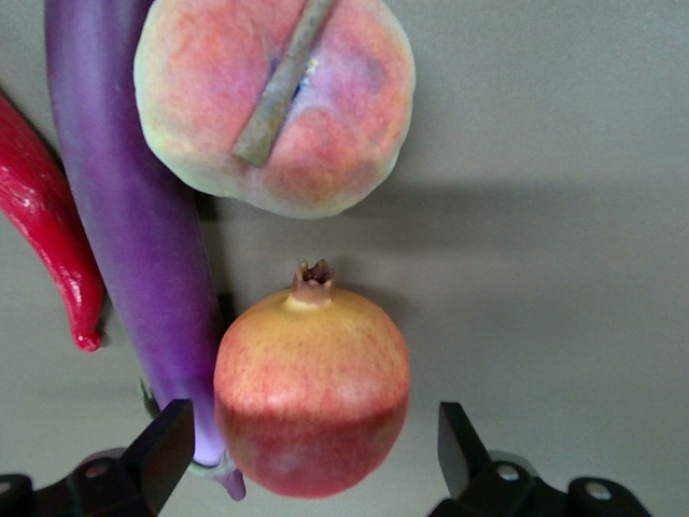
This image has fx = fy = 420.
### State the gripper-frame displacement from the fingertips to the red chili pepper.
Left 11.1 centimetres, up 8.2 centimetres and forward 0.9 centimetres

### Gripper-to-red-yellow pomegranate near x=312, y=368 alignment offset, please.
Left 0.1 centimetres and up 2.8 centimetres

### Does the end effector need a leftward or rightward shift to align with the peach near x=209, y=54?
Left

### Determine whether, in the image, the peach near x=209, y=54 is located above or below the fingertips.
Above

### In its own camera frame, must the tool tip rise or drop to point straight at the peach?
Up

